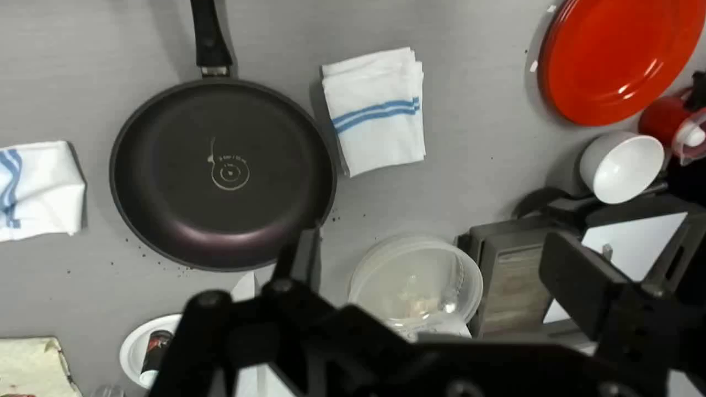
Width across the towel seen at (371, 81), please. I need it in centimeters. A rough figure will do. 14 centimeters
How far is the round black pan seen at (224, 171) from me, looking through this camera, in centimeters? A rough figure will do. 60 centimeters
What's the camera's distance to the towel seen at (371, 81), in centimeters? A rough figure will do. 58 centimeters
